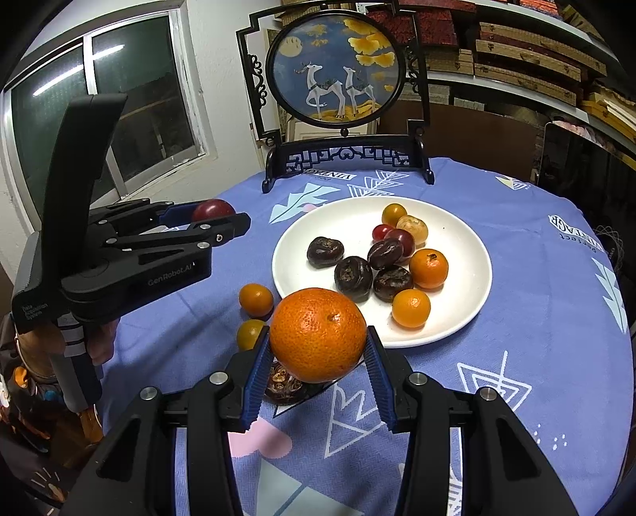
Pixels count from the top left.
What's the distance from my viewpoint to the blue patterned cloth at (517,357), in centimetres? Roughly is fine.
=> About 17 centimetres.
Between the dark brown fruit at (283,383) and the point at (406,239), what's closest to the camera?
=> The dark brown fruit at (283,383).
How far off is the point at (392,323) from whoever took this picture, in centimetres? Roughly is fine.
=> About 22 centimetres.
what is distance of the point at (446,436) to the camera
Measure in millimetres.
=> About 47 millimetres.
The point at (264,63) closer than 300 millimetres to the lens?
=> No.
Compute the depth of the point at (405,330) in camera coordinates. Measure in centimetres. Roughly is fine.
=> About 21 centimetres.
